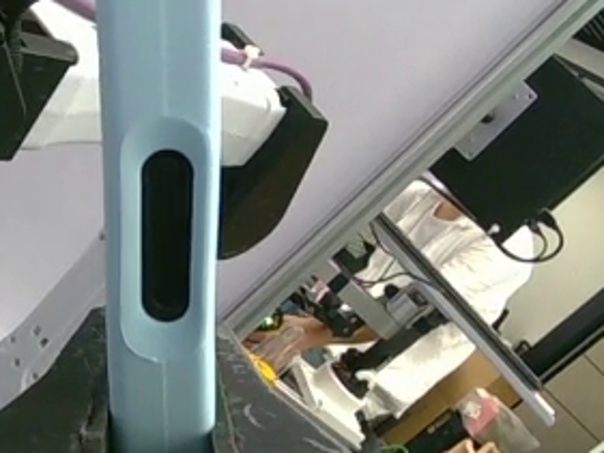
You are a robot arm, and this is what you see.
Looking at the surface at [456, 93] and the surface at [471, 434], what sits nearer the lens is the surface at [456, 93].
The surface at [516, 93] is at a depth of 108.9 cm.
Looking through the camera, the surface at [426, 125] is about 97.8 cm away.
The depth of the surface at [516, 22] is 94.7 cm.
